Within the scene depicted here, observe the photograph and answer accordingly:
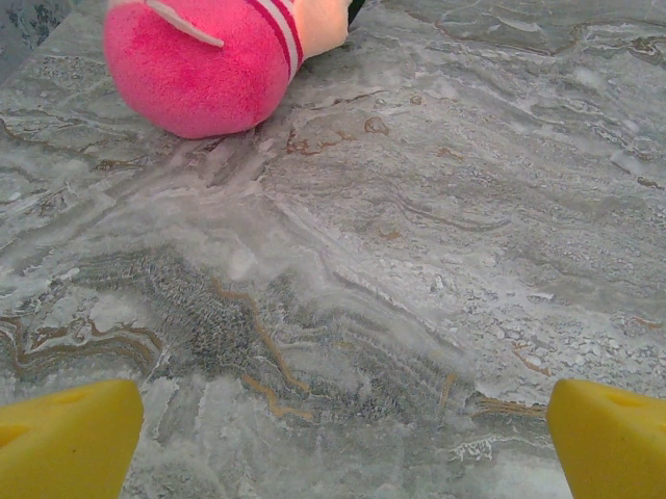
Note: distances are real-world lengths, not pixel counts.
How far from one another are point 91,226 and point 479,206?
18.1cm

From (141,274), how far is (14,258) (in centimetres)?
6.1

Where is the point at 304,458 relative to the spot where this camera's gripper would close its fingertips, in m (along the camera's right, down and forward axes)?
(-0.012, 0.032, 0.038)

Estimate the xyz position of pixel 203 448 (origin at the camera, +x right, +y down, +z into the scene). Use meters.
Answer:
(-0.044, 0.065, 0.133)

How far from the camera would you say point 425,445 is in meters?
0.13

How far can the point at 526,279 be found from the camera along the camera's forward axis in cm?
16.8

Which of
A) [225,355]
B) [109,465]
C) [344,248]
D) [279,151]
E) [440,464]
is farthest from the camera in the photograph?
[279,151]

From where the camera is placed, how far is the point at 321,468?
12.9 cm

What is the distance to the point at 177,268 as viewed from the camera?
174 millimetres

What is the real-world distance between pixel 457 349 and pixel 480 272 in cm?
3.7

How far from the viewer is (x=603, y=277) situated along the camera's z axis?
16.8 cm

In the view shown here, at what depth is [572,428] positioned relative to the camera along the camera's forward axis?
0.09 m

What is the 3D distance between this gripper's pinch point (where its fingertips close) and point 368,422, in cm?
5.1

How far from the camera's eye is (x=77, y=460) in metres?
0.07

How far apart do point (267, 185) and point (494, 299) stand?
11.6 centimetres

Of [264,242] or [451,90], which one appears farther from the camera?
[451,90]

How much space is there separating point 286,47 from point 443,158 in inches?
3.71

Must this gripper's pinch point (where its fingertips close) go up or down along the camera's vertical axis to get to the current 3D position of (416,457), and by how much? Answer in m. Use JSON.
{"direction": "down", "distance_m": 0.032}

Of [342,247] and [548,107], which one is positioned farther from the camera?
[548,107]

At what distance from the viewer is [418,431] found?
0.14 m

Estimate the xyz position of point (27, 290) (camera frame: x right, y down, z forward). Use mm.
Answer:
(-130, 17, 169)

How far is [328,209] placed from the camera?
19.2 centimetres

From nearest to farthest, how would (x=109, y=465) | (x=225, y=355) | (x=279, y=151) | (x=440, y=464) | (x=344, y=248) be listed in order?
(x=109, y=465) → (x=440, y=464) → (x=225, y=355) → (x=344, y=248) → (x=279, y=151)

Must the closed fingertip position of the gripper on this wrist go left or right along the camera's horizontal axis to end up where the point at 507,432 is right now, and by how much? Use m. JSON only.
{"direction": "right", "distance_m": 0.055}

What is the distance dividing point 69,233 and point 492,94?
238mm

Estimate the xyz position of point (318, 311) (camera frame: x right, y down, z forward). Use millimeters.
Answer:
(-8, 24, 161)

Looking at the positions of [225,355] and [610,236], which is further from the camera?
[610,236]
